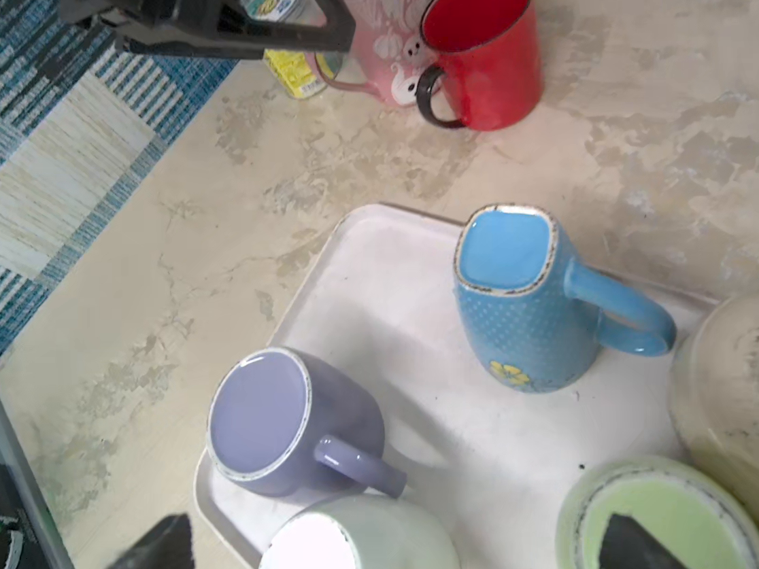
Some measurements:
Q: A cursor meant for the pink ghost-printed mug seen at [402, 56] was placed on the blue mug seen at [538, 304] by mistake. Which direction, as seen in this photo, corrects it: left or right?
(A) right
(B) left
A: (B) left
Q: A robot must accept the correct claim about distance to the camera. Which does it accept: the blue mug seen at [538, 304] is nearer or the red mug seen at [479, 18] is nearer?
(A) the blue mug is nearer
(B) the red mug is nearer
A: (A) the blue mug is nearer
Q: With x increasing rightward, is the step dx from the blue mug seen at [538, 304] to the image centre positive?
(A) yes
(B) no
A: (B) no
Q: If the gripper and the red mug seen at [479, 18] were listed in the camera's left-to-right order, would the red mug seen at [479, 18] come first?
(A) yes
(B) no
A: (B) no
